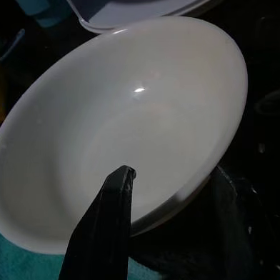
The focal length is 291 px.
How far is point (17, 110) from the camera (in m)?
0.182
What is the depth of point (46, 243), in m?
0.112
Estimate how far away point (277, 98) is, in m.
0.178
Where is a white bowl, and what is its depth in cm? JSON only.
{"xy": [115, 129], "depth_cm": 19.5}
